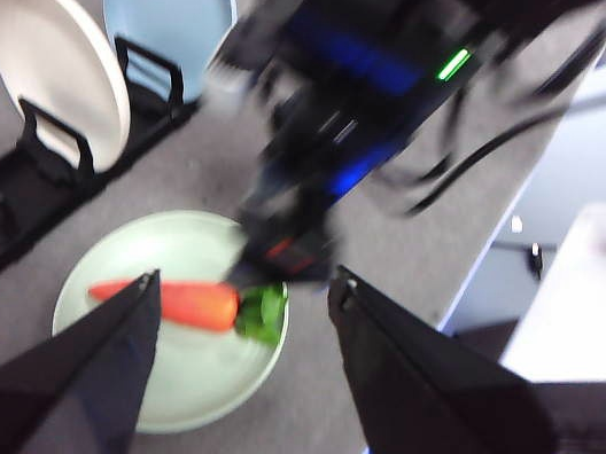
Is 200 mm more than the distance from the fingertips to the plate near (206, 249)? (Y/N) N
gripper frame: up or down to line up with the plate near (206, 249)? down
